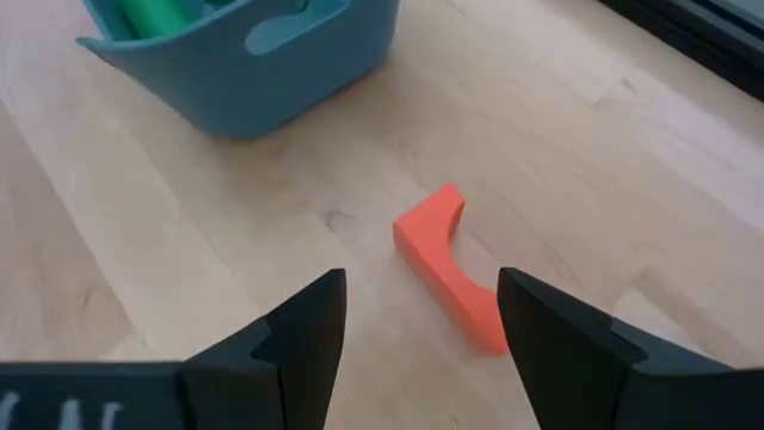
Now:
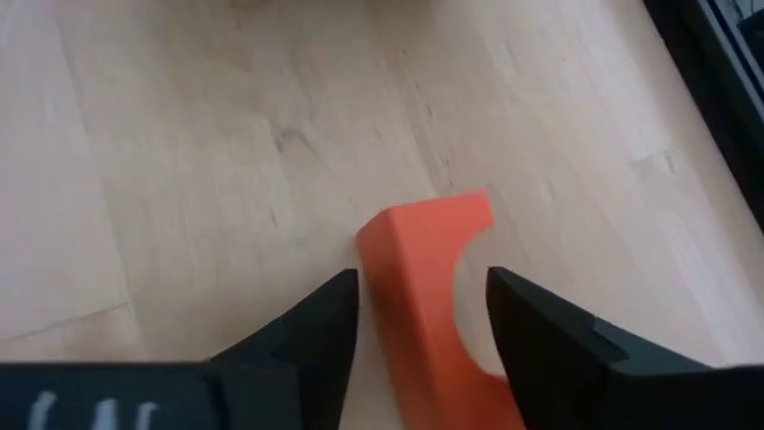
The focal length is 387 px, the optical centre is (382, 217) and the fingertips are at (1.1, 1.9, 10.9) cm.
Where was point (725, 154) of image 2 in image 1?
[695, 58]
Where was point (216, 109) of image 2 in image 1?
[278, 216]
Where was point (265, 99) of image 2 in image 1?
[309, 201]
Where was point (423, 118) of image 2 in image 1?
[413, 163]
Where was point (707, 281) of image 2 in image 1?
[708, 169]
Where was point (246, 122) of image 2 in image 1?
[301, 218]
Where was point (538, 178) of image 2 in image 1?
[517, 159]
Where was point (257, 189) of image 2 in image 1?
[326, 256]
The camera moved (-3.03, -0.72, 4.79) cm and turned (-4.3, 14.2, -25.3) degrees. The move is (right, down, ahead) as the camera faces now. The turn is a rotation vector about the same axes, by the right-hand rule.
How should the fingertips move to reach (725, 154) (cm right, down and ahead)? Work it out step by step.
Match in image 1: (695, 58)
Lens distortion: small
Without the rotation = (695, 58) rotated by (4.3, -14.2, 25.3) degrees = (603, 163)
Disparity in x = 603 - 725 = -122 px
Pixels from centre = 603 - 382 = 221 px
Depth = (focal length * move right - pixels from centre * move ahead) / disparity = (387 * (-3.03) - 221 * 4.79) / (-122) = (-1172.61 - 1058.59) / (-122) = -2231.2 / (-122) = 18.3 cm
Right of the camera: about 16.4 cm
Down from the camera: about -3.0 cm
Offset = (right, down, depth) - fingertips = (16.4, -3.0, 18.3) - (1.1, 1.9, 10.9) = (15.3, -4.9, 7.4) cm
Would the fingertips close on that exact spot? no
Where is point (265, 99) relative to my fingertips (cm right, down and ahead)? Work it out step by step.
Match in image 1: (309, 201)
Lens distortion: small
Without the rotation = (309, 201) rotated by (4.3, -14.2, 25.3) degrees = (227, 116)
Disparity in x = 227 - 265 = -38 px
Pixels from centre = 227 - 382 = -155 px
Depth = (focal length * move right - pixels from centre * move ahead) / disparity = (387 * (-3.03) - (-155) * 4.79) / (-38) = (-1172.61 - (-742.45)) / (-38) = -430.16 / (-38) = 11.3 cm
Right of the camera = (x - centre x) * depth / focal length = (265 - 382) * 11.3 / 387 = -3.4 cm
Down from the camera = (y - centre y) * depth / focal length = (99 - 217) * 11.3 / 387 = -3.4 cm
Offset = (right, down, depth) - fingertips = (-3.4, -3.4, 11.3) - (1.1, 1.9, 10.9) = (-4.5, -5.3, 0.4) cm
Would the fingertips close on that exact spot? no
